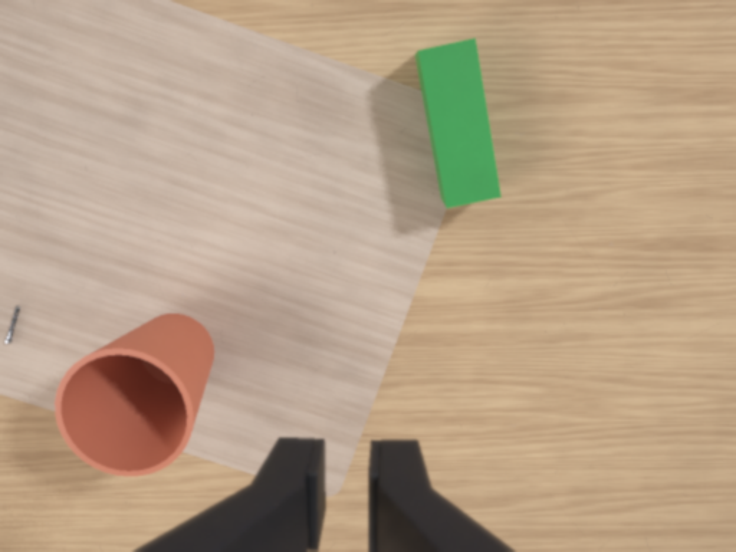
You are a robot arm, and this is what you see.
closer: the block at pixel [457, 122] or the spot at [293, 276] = the block at pixel [457, 122]
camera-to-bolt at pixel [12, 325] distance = 426 millimeters
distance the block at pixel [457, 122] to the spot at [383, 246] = 89 millimeters
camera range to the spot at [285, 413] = 441 millimeters
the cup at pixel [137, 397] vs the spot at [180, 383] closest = the spot at [180, 383]
